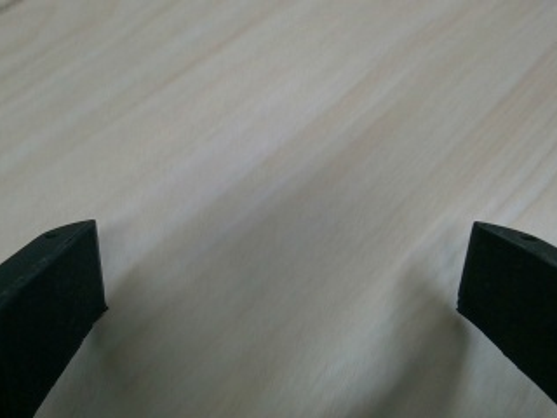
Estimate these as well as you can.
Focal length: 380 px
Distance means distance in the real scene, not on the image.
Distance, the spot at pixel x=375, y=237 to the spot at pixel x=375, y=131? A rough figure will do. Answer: about 0.04 metres
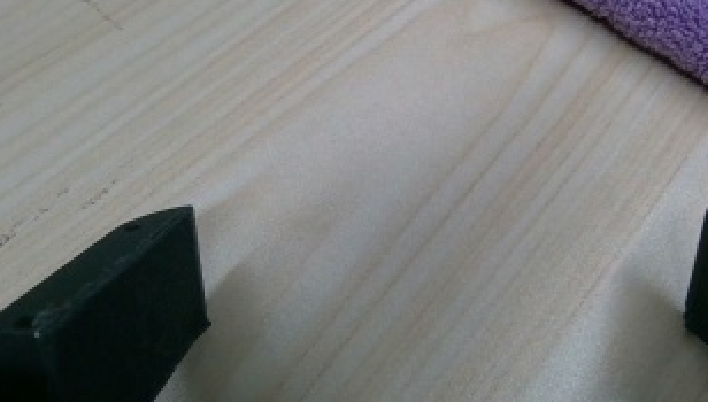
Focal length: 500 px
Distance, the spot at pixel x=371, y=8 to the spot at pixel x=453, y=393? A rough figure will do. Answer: about 0.10 metres
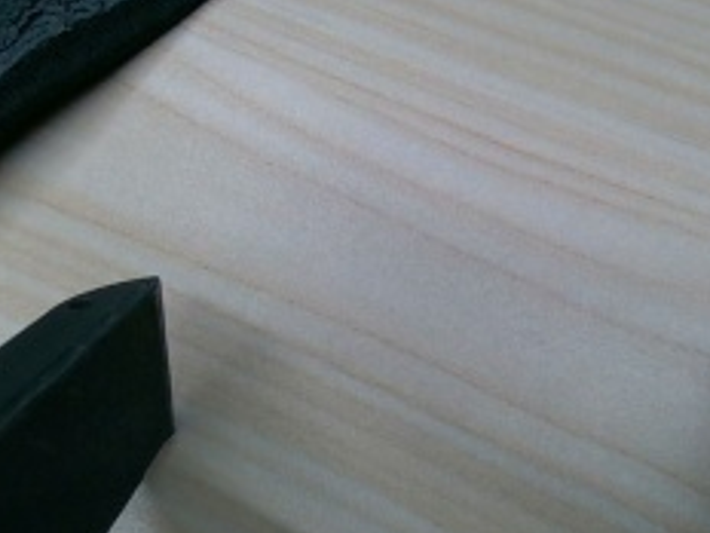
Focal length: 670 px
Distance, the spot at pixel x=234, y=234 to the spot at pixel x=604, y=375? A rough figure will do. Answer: about 0.06 metres
